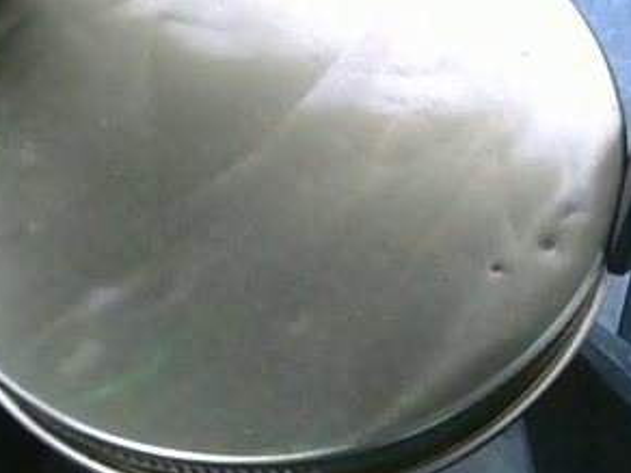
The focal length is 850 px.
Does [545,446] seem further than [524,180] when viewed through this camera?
Yes

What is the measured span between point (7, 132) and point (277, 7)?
0.04 meters

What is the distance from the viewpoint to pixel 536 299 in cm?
8.4

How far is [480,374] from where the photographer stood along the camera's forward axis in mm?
80

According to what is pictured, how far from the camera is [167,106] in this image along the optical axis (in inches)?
3.73

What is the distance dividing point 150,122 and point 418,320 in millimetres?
37

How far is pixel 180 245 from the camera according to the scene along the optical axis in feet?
0.29

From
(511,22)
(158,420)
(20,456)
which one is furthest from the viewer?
(20,456)

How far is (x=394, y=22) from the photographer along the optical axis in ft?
0.33

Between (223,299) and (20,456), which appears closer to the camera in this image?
(223,299)

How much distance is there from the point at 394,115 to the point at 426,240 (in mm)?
16

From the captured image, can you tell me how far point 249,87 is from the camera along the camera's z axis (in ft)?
0.31

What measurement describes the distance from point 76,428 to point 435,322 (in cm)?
3.5

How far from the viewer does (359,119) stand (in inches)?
3.68

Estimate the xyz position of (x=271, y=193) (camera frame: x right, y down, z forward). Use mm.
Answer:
(-5, -5, 89)

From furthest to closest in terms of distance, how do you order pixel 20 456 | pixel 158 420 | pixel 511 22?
pixel 20 456 > pixel 511 22 > pixel 158 420

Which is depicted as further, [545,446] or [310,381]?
[545,446]

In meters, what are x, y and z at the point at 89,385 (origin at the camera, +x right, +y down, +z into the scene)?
(-0.021, 0.014, 0.081)

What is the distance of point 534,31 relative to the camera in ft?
0.32

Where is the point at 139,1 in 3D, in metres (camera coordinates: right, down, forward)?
(-0.022, -0.029, 0.103)

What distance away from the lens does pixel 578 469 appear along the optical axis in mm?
113

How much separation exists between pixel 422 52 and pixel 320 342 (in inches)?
1.46
